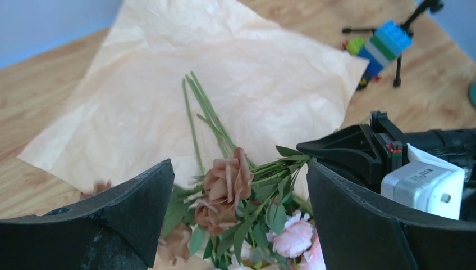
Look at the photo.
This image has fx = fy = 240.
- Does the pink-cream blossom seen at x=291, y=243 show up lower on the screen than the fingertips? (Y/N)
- Y.
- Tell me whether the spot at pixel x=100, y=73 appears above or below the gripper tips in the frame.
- In the frame, the spot at pixel x=100, y=73 is above the gripper tips.
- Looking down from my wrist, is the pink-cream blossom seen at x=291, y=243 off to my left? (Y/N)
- N
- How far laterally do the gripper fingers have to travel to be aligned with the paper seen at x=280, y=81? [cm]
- 8.6 centimetres to the right, roughly.
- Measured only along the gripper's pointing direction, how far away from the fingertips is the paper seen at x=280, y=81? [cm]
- The paper seen at x=280, y=81 is 36.3 centimetres ahead.
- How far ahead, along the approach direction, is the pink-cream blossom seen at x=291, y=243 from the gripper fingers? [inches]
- It's 0.9 inches.
